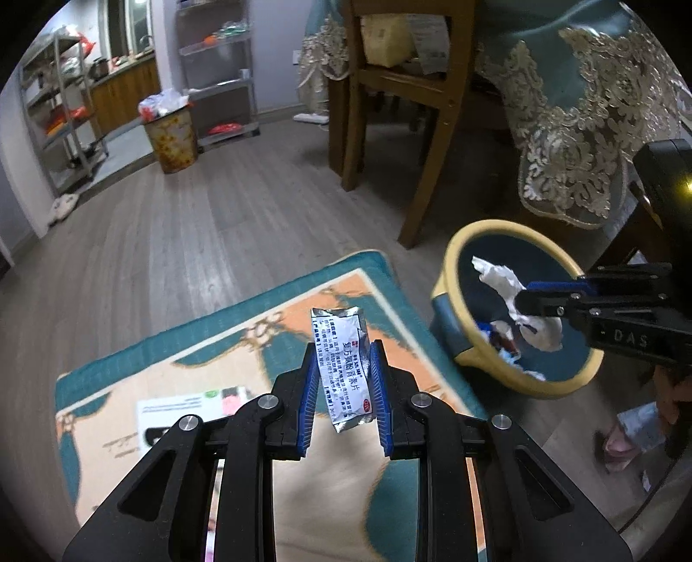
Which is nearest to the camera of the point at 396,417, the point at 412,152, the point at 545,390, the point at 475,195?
the point at 396,417

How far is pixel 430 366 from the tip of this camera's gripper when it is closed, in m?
0.149

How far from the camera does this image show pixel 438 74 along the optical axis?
424mm

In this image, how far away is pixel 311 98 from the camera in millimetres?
676

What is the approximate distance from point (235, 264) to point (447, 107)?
0.596 meters

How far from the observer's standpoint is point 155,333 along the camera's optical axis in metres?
0.499

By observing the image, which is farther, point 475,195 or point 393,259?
point 475,195

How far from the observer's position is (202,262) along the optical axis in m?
0.632

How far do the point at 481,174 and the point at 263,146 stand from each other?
0.984m

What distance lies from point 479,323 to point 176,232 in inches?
34.44

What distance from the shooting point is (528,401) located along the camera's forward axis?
0.424 m

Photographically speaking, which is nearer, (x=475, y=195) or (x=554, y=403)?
(x=554, y=403)

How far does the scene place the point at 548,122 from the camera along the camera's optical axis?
25.1cm

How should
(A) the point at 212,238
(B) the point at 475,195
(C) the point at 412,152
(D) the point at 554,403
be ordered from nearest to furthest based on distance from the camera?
(D) the point at 554,403
(A) the point at 212,238
(B) the point at 475,195
(C) the point at 412,152

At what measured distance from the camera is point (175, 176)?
0.940m

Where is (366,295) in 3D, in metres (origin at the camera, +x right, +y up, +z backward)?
(0.021, -0.011, -0.293)

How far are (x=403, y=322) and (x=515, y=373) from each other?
0.129m

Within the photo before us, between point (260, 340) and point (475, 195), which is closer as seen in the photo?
point (260, 340)

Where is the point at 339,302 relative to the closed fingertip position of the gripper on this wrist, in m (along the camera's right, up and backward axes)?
(-0.008, 0.016, -0.157)

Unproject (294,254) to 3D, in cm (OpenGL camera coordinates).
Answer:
(-13.0, 7.7, -65.1)

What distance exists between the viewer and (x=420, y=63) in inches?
16.24

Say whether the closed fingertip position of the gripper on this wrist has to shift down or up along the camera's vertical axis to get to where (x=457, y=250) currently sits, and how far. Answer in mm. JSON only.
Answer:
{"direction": "up", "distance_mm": 78}

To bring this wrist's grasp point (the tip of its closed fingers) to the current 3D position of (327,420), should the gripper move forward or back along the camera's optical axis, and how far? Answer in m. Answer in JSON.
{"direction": "forward", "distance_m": 0.087}

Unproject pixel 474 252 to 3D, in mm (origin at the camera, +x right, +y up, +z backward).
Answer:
(185, 49, -355)

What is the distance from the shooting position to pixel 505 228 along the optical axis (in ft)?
1.117

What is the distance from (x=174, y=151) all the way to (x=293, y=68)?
818mm

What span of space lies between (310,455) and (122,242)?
956mm
